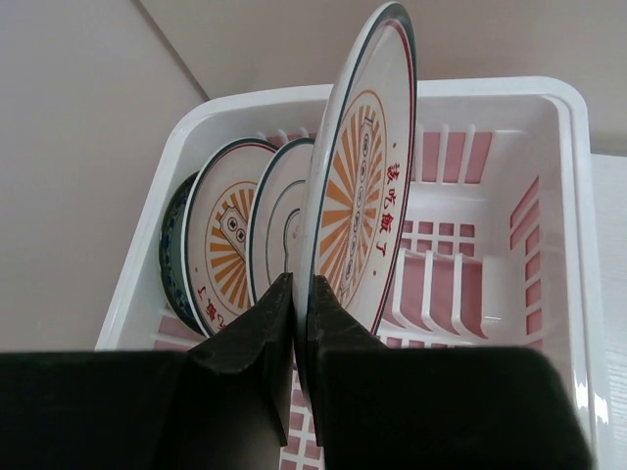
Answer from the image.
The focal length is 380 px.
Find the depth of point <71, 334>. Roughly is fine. Around 39 centimetres
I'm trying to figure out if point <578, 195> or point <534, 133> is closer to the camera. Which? Point <578, 195>
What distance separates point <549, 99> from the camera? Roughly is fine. Around 26 centimetres
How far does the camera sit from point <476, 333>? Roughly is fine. Around 32 centimetres
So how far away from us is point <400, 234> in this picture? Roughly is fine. Around 25 centimetres
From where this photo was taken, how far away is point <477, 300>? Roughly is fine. Around 31 centimetres
